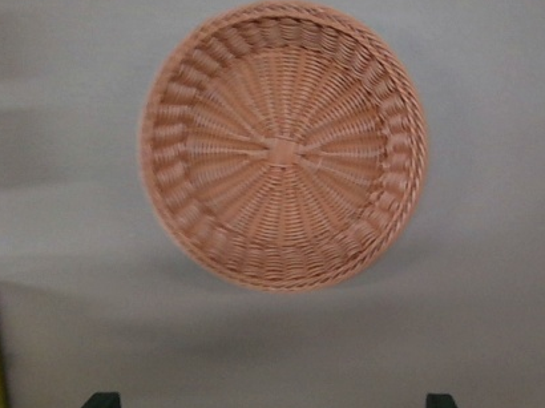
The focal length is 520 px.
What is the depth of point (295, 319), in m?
0.61
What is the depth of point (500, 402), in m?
0.64
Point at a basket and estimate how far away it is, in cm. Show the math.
Position in the image: (283, 137)
Endpoints: (283, 1), (283, 290)
Size in pixels = 290 - 1 = 289 px
Actual size ≈ 28.7 cm
Depth = focal length * actual size / size in pixels = 520 * 28.7 / 289 = 51.6 cm
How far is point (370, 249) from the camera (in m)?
0.54
